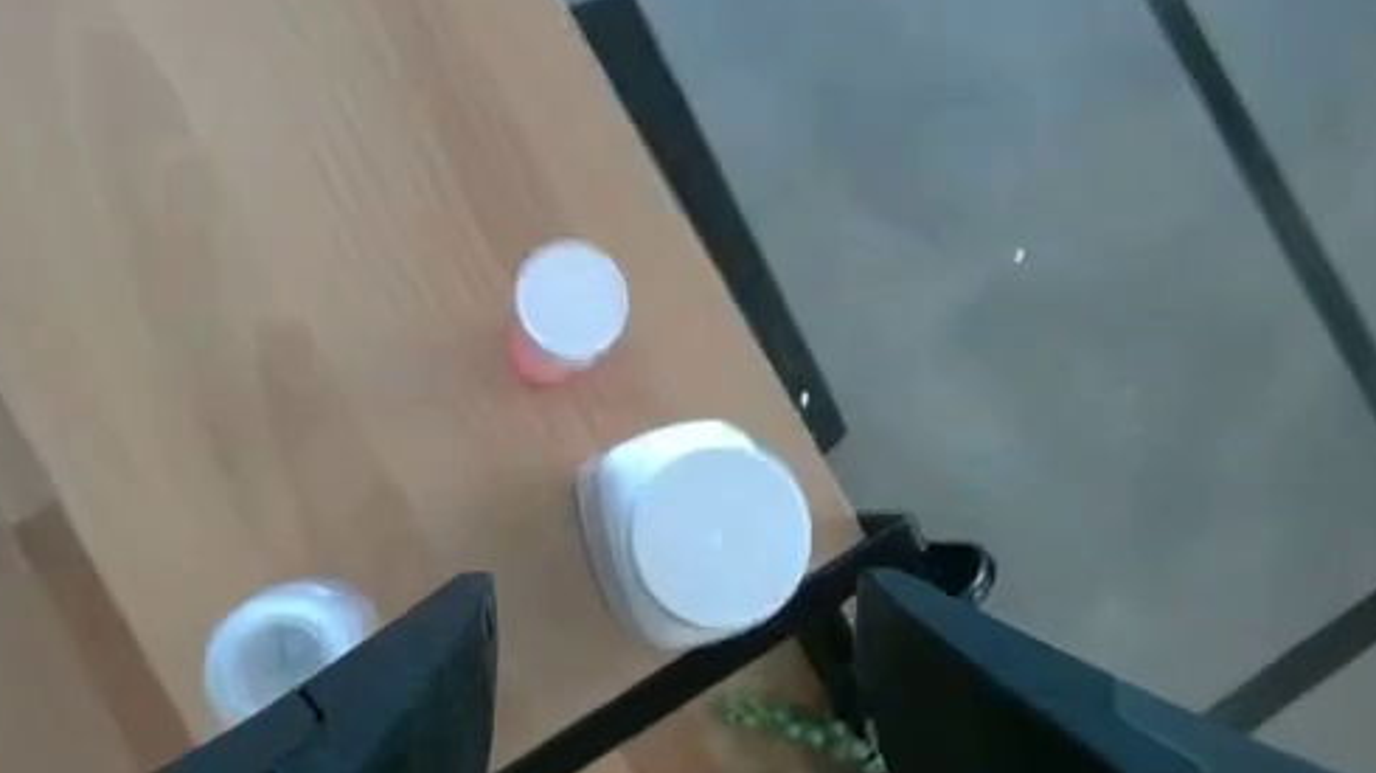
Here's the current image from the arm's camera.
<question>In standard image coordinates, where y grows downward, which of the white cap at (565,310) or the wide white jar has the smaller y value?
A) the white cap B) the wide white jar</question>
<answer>A</answer>
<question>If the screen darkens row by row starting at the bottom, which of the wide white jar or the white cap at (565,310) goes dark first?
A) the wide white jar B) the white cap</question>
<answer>A</answer>
